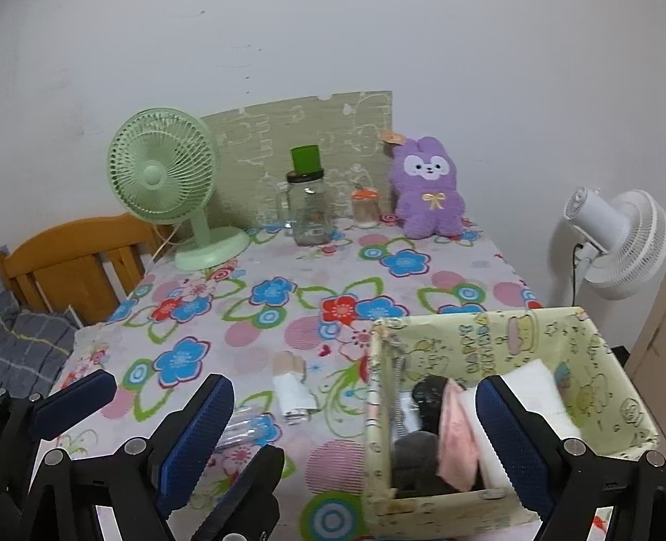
In terms of depth, which comes first from the camera: the pink cloth at column 457, row 434 or the purple plush rabbit at column 428, row 187?
From the camera's viewpoint, the closer of the pink cloth at column 457, row 434 and the purple plush rabbit at column 428, row 187 is the pink cloth.

Quick one: the yellow-green cartoon-print fabric basket at column 436, row 508 nearer the lens than the folded white cloth at column 541, row 382?
yes

How far would I have to move to get from the folded white cloth at column 541, row 382 to the pink cloth at column 457, row 434 in a straight line (millimetres)?
The segment joining the folded white cloth at column 541, row 382 and the pink cloth at column 457, row 434 has a length of 72 mm.

